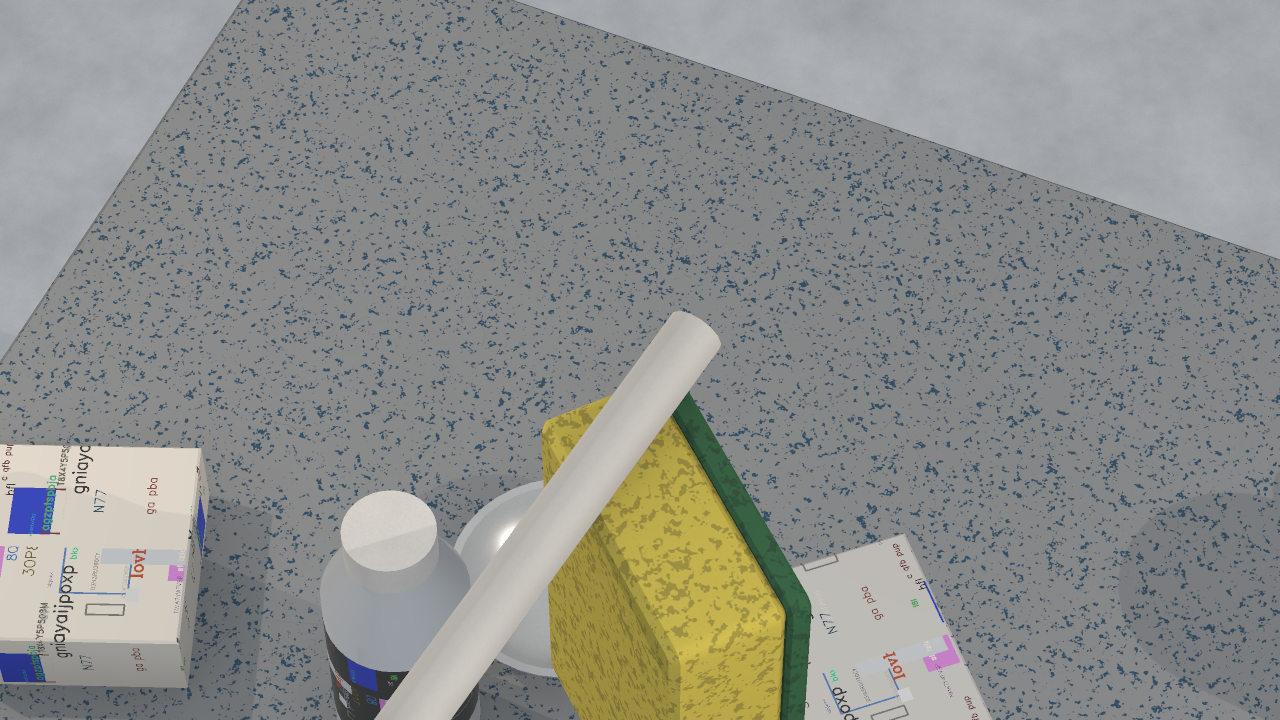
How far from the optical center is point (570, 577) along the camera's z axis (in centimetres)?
89.6

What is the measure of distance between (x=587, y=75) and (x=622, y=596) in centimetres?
59.9

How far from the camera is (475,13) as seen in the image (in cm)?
144.7

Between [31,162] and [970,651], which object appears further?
[31,162]

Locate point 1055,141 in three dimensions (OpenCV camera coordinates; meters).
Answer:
(0.286, -0.150, 2.606)

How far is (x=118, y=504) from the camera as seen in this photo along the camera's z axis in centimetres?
128.2

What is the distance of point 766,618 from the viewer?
2.746ft

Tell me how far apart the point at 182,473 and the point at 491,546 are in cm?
10.8

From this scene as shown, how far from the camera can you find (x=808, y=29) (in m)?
2.666

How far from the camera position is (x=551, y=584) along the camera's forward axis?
3.016 feet

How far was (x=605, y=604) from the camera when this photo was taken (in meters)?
0.871

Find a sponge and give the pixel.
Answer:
(676, 589)

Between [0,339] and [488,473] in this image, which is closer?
[488,473]

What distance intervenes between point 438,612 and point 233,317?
0.704 ft

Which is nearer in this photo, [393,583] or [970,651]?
[393,583]

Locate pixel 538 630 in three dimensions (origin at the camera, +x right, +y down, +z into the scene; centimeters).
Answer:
(-3.4, 9.2, 128.2)

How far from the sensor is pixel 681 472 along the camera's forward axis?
85.8 centimetres

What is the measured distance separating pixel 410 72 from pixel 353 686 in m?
0.302
